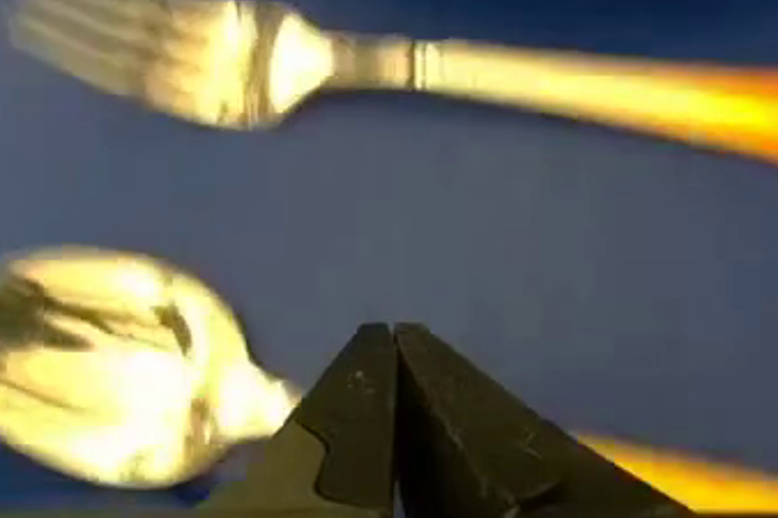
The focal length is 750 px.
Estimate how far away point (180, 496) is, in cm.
13.8
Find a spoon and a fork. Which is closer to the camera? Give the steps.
Spoon: at (79, 360), depth ≈ 14.7 cm
Fork: at (275, 61), depth ≈ 16.9 cm
Compare the depths: 14.7 < 16.9
Closer to the camera: spoon
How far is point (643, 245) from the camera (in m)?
0.14
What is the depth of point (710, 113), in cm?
14.5
